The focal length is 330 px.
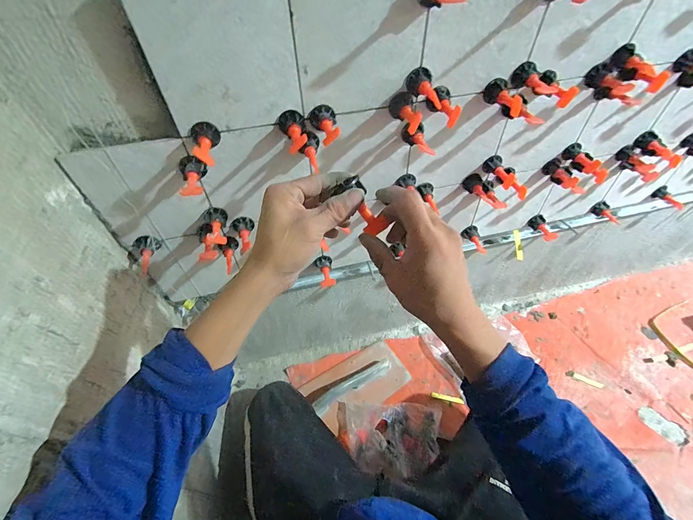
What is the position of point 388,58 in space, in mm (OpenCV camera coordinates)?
(49, -235, 380)

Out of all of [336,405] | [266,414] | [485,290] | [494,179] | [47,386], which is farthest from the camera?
[485,290]

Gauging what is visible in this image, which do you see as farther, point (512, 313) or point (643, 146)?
point (512, 313)

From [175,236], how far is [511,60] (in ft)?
1.727

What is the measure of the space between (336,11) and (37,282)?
1.312ft

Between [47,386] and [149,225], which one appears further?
[149,225]

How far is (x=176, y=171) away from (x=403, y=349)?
72.7cm

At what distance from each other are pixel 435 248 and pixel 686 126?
672mm

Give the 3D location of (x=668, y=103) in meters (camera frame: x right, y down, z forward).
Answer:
(0.531, -0.258, 0.537)

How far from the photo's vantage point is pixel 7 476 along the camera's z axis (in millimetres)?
245

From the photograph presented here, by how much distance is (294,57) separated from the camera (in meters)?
0.356

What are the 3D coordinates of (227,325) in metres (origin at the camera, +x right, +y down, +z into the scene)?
(-0.101, 0.055, 0.278)

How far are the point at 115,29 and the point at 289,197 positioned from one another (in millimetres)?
242

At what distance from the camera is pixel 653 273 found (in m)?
1.044

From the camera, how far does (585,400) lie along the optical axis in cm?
80.8

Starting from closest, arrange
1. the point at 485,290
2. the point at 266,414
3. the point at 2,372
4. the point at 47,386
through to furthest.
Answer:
1. the point at 2,372
2. the point at 47,386
3. the point at 266,414
4. the point at 485,290

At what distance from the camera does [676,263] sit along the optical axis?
3.494 ft

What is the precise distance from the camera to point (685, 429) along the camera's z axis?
0.763 meters

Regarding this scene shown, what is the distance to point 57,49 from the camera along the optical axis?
31.8cm

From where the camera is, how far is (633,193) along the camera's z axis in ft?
2.286

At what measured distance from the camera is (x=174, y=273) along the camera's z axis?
549mm

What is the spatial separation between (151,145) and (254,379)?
67.7 centimetres

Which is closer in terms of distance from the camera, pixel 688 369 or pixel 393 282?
pixel 393 282
